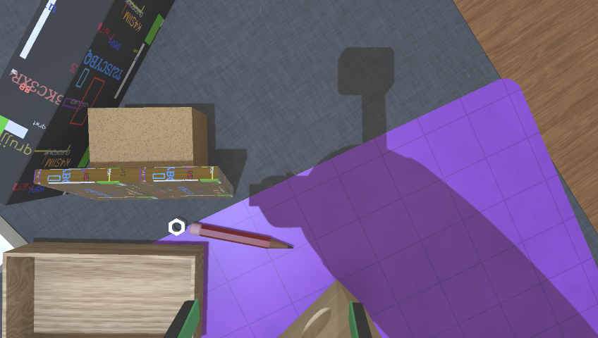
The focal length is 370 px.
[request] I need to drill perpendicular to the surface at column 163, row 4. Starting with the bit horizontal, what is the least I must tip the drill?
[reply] About 0 degrees.
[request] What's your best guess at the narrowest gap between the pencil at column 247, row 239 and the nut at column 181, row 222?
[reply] About 4 mm.
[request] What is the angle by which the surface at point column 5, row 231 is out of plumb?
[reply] About 0 degrees.
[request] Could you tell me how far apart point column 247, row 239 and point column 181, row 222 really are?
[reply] About 58 mm.
